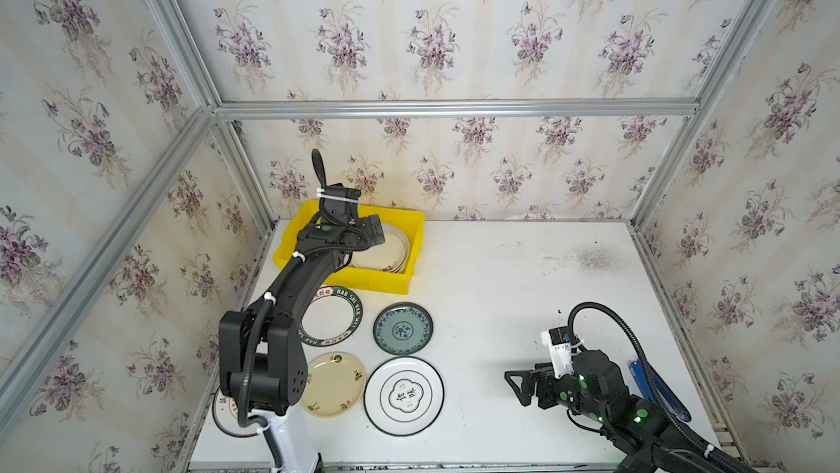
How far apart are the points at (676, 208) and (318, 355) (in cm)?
105.7
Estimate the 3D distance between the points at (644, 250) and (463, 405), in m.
0.778
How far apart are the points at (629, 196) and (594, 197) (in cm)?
11.4
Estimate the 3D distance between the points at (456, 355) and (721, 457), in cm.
56.6
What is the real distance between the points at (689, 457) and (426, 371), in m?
0.528
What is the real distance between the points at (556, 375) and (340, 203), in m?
0.508
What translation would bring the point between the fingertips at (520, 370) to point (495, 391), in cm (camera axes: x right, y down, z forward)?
-4.6, 6.2, 5.2
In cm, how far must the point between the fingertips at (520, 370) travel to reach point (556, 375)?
10.5
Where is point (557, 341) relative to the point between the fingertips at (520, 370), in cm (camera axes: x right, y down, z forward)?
5.1, -7.8, -9.0
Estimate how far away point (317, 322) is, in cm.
99.3
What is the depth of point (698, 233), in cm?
103.1
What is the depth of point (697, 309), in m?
1.033
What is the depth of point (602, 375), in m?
0.603
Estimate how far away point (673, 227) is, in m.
1.125
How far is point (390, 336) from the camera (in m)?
0.974
